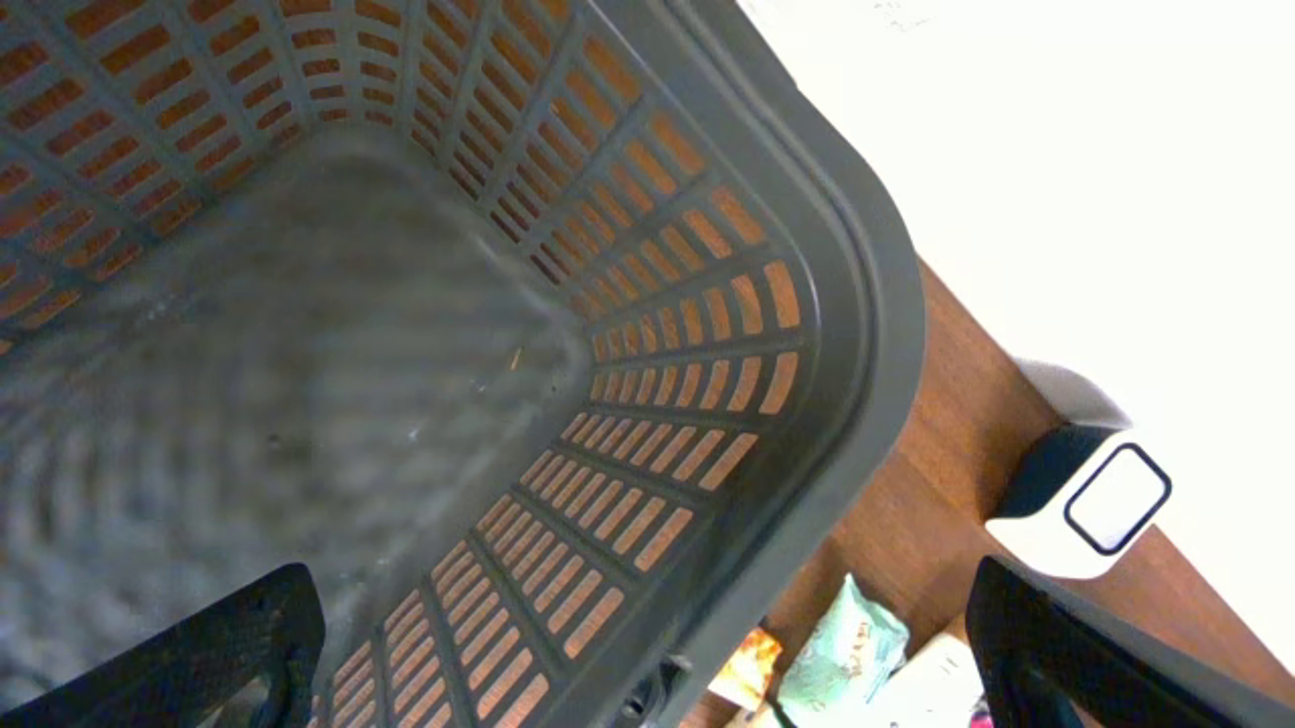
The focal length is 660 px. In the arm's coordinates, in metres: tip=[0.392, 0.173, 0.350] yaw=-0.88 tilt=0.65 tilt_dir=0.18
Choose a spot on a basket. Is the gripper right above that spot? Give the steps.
Basket: at (850, 304)
Where the gripper would land: (458, 468)
Gap right in the image ≈ 0.104 m
Gap up in the image ≈ 0.067 m
Image right, in the arm's axes = (cos(yaw), sin(yaw)) = (cos(-0.88), sin(-0.88)) = (0.637, -0.771)
Image up, in the arm's axes = (-sin(yaw), cos(yaw)) = (0.771, 0.637)
Move = gap right · image right + gap up · image up = 0.104 · (0.637, -0.771) + 0.067 · (0.771, 0.637) = (0.118, -0.038) m
Goal = tip + move = (0.392, 0.173) + (0.118, -0.038) = (0.510, 0.135) m
Length of the move = √(0.118² + (-0.038)²) = 0.124 m
Lined up (within 0.02 m)? 0.124 ≥ 0.02, so no
